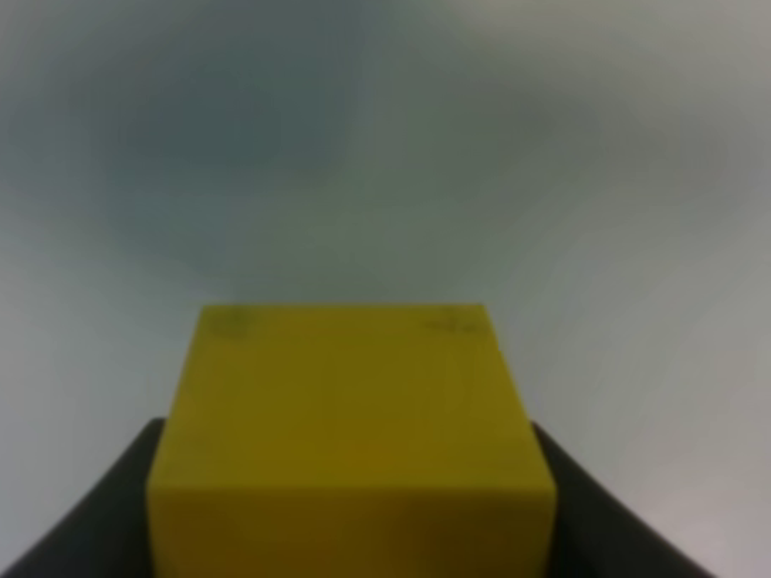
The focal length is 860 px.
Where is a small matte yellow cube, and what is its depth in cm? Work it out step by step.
Location: (347, 442)
Opposite edges: (161, 441), (536, 441)
Apparent size = 536 - 161 = 375 px
True size ≈ 4.3 cm
Distance from the camera = focal length · true size / apparent size = 860 · 4.3 / 375 = 9.9 cm
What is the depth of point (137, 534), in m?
0.090
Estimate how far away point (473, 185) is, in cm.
17.1
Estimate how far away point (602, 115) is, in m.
0.164
